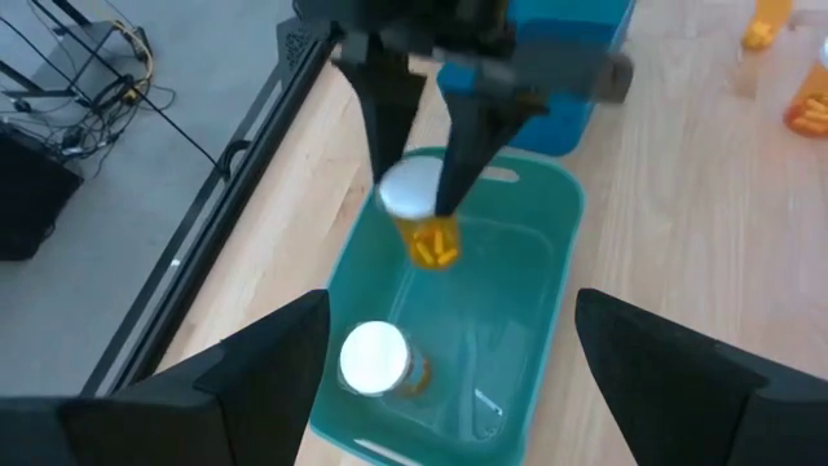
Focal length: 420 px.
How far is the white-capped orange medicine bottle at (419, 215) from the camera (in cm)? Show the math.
True span ≈ 7.1 cm
Edges: (404, 158), (433, 268)
Apparent span = sqrt((433 - 404)^2 + (268 - 158)^2) = 114 px
Depth = focal length * true span / apparent span = 420 * 7.1 / 114 = 26.2 cm
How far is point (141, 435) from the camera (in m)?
0.045
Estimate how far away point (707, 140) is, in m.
0.332
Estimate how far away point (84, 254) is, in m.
1.811
